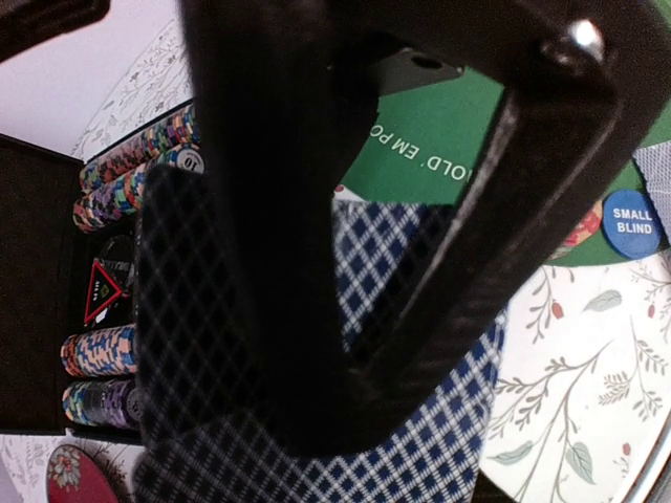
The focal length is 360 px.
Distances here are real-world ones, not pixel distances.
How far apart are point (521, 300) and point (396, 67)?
0.166m

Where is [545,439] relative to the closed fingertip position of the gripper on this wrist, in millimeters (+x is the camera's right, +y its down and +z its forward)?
(125, 61, 69)

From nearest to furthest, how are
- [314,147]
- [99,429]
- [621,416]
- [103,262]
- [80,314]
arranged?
[314,147] < [621,416] < [99,429] < [80,314] < [103,262]

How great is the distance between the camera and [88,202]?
0.943 ft

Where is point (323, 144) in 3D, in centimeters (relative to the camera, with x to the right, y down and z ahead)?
(-0.1, -0.8, 2.7)

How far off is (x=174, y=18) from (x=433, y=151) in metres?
0.489

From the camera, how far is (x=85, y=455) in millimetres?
237

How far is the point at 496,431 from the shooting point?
0.574ft

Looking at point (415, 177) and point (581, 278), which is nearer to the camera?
point (581, 278)

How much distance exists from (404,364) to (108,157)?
1.181 feet

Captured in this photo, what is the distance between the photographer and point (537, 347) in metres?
0.182

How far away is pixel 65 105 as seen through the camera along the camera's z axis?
1.269 feet

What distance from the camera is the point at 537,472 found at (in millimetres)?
158

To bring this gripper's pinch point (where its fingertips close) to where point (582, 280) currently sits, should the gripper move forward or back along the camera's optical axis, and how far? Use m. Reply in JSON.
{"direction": "forward", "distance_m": 0.090}

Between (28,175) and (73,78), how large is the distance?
19.4 cm

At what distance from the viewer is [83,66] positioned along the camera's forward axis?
381 millimetres

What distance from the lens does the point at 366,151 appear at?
25.6cm

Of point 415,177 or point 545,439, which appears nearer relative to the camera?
point 545,439

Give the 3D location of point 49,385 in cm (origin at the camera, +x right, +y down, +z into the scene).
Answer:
(-26.2, 12.8, 24.2)

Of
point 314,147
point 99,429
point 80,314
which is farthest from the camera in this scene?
point 80,314

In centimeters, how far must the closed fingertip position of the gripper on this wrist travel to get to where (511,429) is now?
14.1

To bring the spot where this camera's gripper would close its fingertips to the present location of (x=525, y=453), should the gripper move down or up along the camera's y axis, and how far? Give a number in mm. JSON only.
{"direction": "down", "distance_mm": 69}

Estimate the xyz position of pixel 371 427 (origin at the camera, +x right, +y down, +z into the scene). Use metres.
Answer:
(0.006, 0.026, 0.048)

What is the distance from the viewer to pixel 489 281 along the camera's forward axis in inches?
1.63

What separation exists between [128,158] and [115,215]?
55 mm

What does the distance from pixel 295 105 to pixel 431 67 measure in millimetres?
72

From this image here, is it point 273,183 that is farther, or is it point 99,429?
point 99,429
